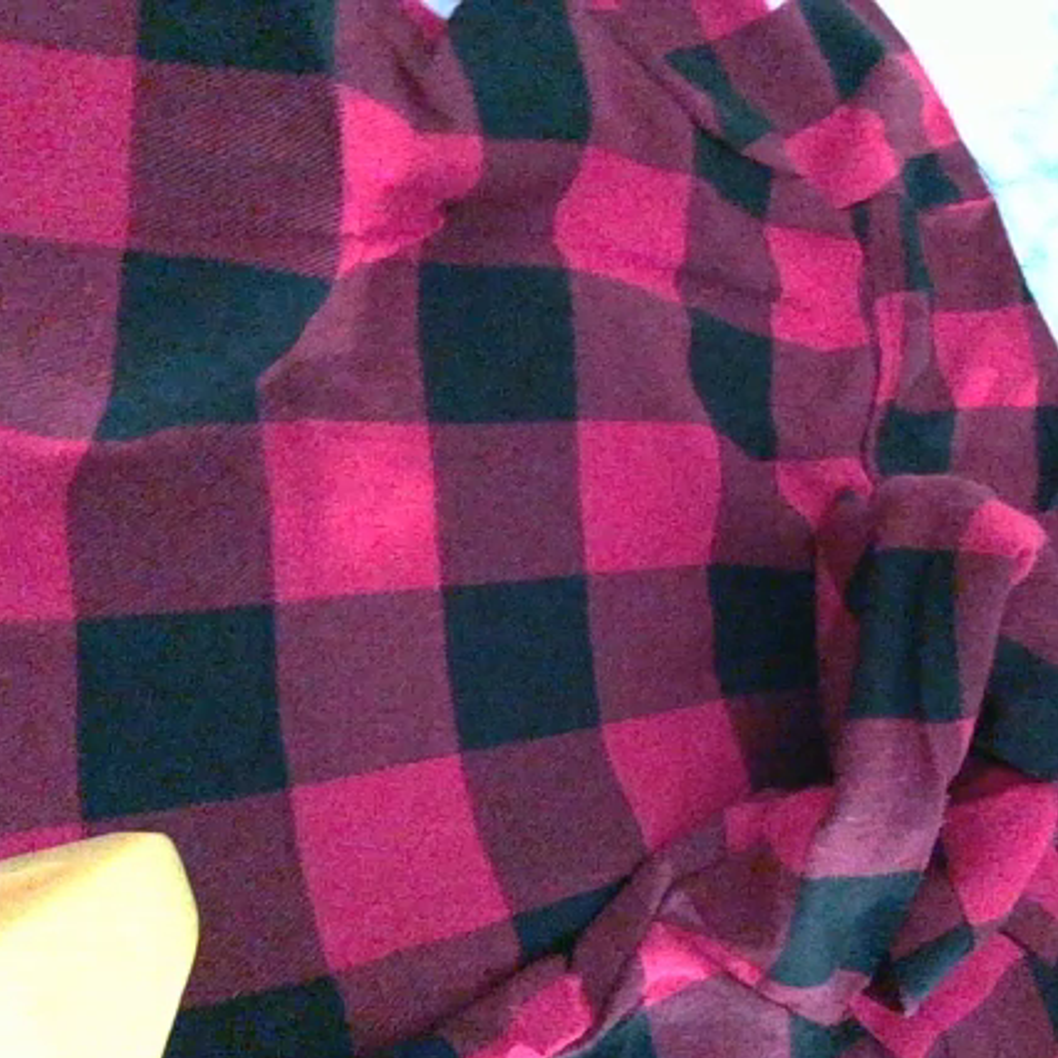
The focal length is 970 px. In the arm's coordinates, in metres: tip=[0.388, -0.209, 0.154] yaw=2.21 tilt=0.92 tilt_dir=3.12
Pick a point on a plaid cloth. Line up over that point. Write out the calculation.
Plaid cloth: at (491, 476)
Where the gripper would land: (276, 812)
Offset right in the picture ~ 0.046 m
Offset up in the picture ~ 0.080 m
Picture right, in the arm's axes = (cos(yaw), sin(yaw)) = (cos(2.21), sin(2.21)) = (-0.597, 0.803)
Picture up, in the arm's axes = (-sin(yaw), cos(yaw)) = (-0.803, -0.597)
Move = offset right * picture right + offset up * picture up = 0.046 * (-0.597, 0.803) + 0.080 * (-0.803, -0.597) = (-0.092, -0.011) m
Target = tip + move = (0.388, -0.209) + (-0.092, -0.011) = (0.296, -0.220) m
Length of the move = sqrt((-0.092)**2 + (-0.011)**2) = 0.093 m
Lined up to begin with (within 0.02 m)? 0.093 >= 0.02, so no
